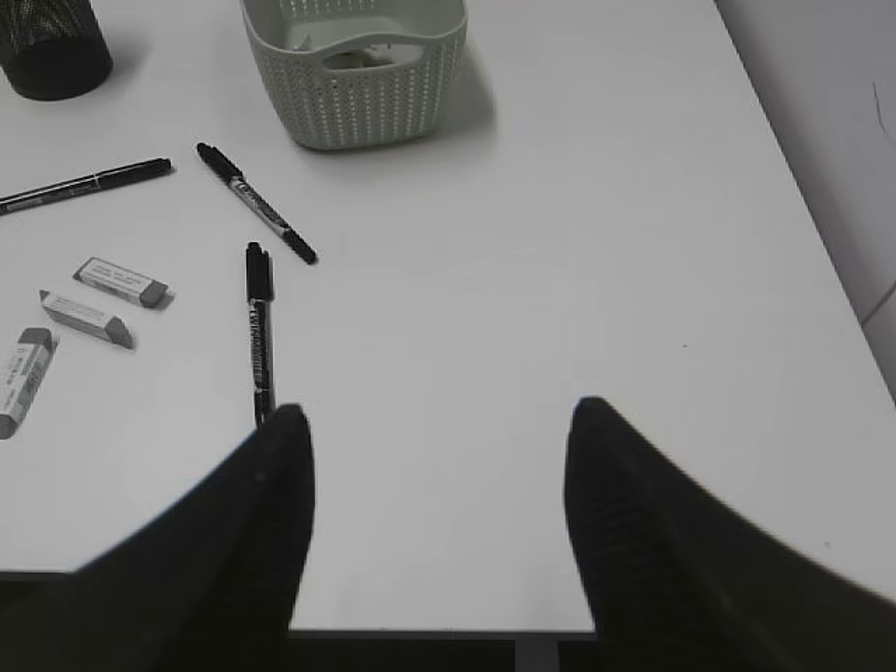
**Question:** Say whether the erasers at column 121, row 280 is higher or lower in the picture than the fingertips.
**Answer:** Higher.

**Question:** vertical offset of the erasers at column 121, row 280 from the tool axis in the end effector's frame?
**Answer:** Down 85 millimeters.

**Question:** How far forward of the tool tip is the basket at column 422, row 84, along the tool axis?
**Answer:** 398 millimeters.

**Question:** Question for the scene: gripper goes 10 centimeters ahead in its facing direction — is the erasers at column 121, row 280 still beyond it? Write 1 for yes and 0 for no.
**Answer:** 1

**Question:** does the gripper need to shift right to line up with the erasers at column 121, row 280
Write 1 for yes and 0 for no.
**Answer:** 0

